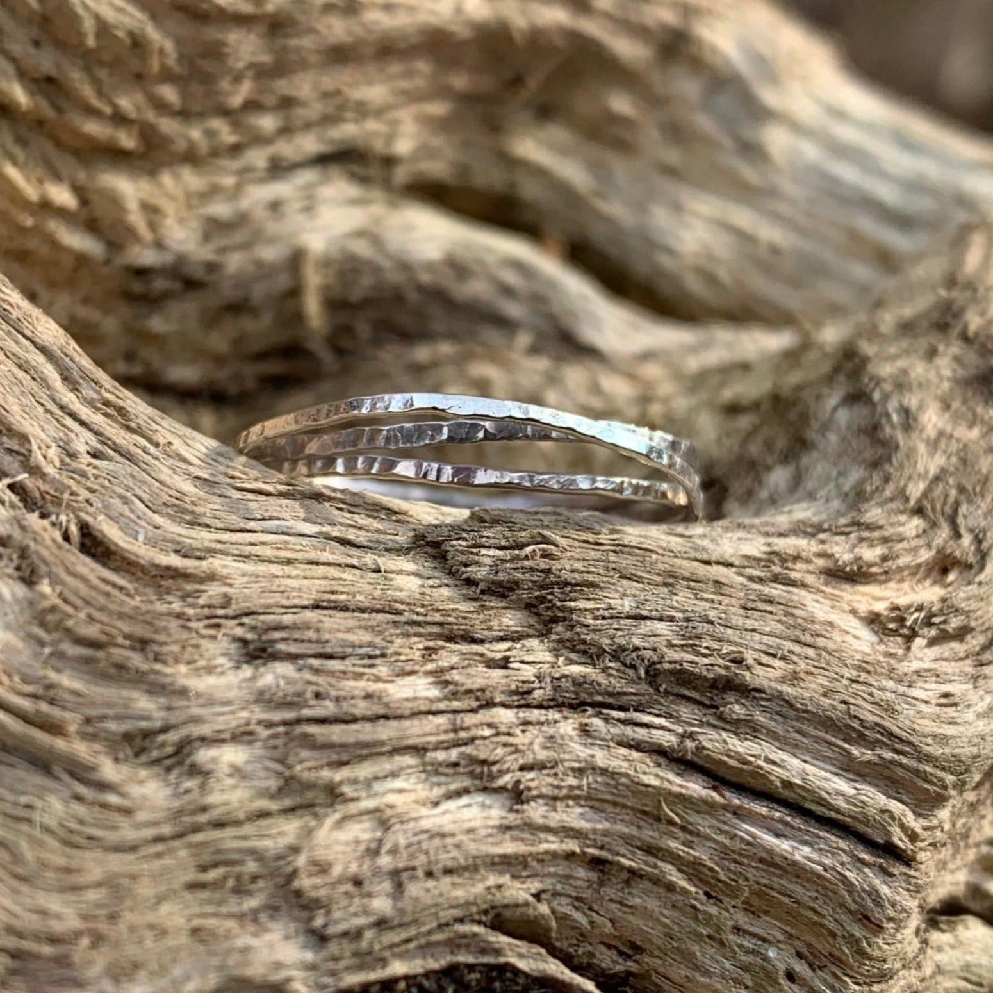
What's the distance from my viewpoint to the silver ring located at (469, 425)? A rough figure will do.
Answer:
Its depth is about 6 cm.
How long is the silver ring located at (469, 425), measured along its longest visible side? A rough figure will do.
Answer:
It's 2 cm long.
